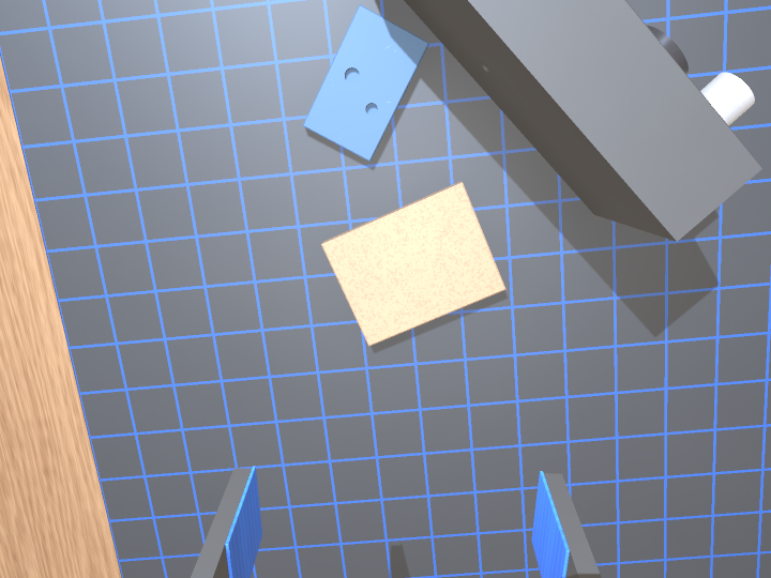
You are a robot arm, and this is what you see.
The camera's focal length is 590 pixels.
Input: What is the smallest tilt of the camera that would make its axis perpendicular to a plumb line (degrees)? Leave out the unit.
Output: 77
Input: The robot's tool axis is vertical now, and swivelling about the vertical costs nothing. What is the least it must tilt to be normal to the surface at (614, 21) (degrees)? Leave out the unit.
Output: 0
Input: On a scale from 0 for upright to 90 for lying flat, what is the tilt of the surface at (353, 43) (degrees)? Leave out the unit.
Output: 90
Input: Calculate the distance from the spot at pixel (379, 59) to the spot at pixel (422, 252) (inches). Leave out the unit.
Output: 4
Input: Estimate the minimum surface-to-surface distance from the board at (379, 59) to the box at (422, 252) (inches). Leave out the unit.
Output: 1
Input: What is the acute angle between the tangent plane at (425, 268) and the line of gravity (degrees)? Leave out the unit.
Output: 90
